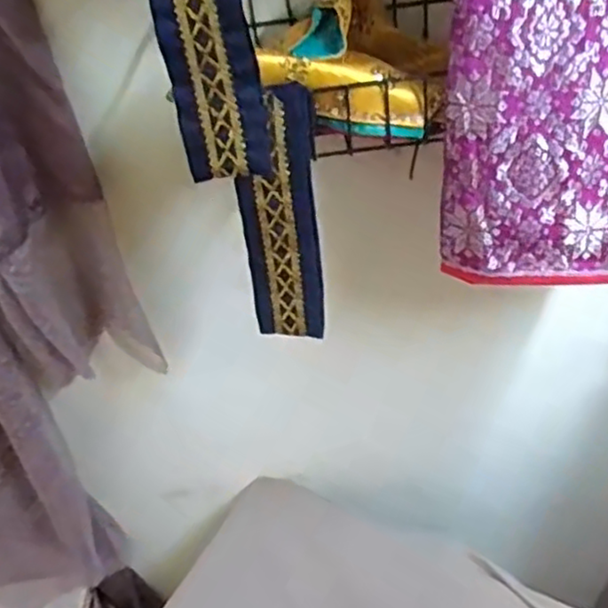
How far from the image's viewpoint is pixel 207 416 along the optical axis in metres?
0.771

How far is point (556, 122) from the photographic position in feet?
1.393

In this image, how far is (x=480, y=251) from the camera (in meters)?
0.487

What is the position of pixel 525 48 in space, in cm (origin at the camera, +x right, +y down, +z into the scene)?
(13.6, -15.8, 39.8)

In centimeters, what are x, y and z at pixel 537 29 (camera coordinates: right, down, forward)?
(14.2, -16.7, 39.2)

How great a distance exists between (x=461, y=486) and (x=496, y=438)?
86mm

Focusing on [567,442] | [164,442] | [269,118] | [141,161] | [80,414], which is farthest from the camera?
[567,442]

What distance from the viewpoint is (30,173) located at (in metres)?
0.519

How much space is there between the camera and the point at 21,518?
30.69 inches

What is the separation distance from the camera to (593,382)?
2.838 ft

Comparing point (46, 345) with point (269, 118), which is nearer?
point (269, 118)

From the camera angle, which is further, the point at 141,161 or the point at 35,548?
the point at 35,548

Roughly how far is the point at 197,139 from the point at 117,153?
0.512ft

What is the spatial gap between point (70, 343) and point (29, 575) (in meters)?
0.375

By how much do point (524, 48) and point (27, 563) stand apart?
767 mm

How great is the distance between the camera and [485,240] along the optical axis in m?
0.481

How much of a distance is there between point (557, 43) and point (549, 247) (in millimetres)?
147

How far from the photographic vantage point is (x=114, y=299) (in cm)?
63.6

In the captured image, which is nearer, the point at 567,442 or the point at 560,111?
the point at 560,111

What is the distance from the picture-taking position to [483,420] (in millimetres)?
909

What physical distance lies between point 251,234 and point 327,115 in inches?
3.75

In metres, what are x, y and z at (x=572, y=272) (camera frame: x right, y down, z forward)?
(0.198, -0.024, 0.490)

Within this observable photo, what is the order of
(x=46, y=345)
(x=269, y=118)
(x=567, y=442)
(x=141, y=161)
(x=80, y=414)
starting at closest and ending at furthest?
(x=269, y=118) < (x=141, y=161) < (x=46, y=345) < (x=80, y=414) < (x=567, y=442)
